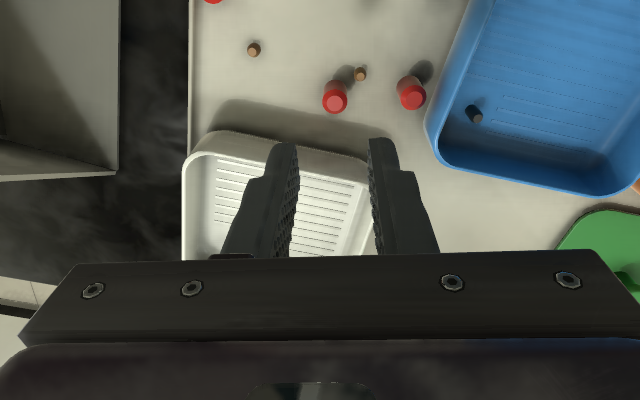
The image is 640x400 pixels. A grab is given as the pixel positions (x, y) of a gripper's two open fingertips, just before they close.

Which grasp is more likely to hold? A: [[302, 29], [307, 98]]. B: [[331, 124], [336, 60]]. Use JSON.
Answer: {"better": "B", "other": "slips"}

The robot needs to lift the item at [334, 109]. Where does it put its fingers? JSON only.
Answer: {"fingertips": [[307, 92], [363, 95]]}

